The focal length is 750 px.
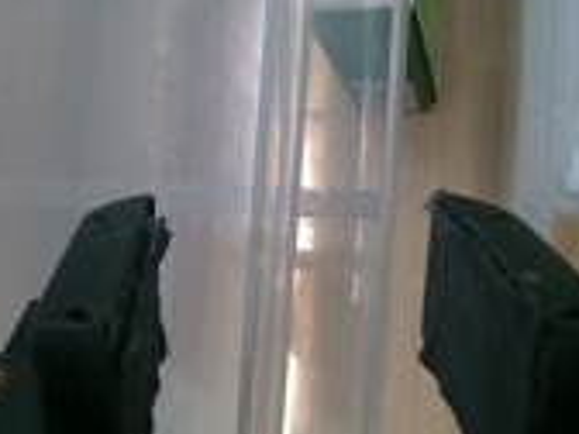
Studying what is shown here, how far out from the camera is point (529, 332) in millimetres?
76

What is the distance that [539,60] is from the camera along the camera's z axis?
6.45 inches

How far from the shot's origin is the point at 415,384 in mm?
255

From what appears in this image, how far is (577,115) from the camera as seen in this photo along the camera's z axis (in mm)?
161

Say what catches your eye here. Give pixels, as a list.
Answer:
- clear wall [322, 370]

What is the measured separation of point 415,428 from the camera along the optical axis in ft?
0.83

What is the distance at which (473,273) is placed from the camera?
90 mm

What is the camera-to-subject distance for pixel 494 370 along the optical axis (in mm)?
84

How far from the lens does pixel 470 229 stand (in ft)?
0.30

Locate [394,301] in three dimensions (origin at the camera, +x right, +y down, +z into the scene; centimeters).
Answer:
(3.5, 2.9, 25.9)

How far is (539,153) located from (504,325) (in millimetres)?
90

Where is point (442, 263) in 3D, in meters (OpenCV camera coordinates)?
(0.020, 0.006, 0.100)

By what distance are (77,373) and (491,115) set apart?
210 mm
